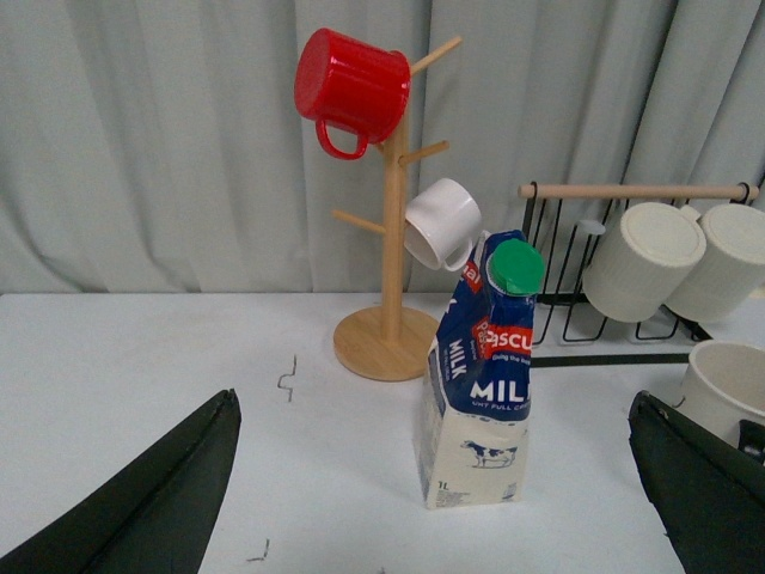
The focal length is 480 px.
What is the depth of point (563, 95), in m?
0.495
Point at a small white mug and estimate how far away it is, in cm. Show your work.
Location: (643, 257)
Opposite edges: (598, 310), (688, 206)
Span in the image = √((688 - 598)² + (310 - 206)²) = 138 px
True span ≈ 13.0 cm
Depth = focal length × true span / span in the image = 480 × 13.0 / 138 = 45.2 cm
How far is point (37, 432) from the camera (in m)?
0.427
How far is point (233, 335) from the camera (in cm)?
55.6
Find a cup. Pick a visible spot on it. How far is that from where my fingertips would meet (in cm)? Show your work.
Where the fingertips would meet: pixel (424, 395), depth ≈ 10.2 cm
Cup: pixel (352, 84), depth ≈ 35.0 cm
Ahead = object depth - fingertip depth = 35.0 - 10.2 = 24.8 cm
Right of the fingertips ≈ -3.1 cm
Down from the fingertips ≈ -17.6 cm
Distance = √(ahead² + right² + down²) = √(24.8² + (-3.1)² + (-17.6)²) = 30.6 cm
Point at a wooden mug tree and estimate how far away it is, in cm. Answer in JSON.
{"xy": [380, 341], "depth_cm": 52.7}
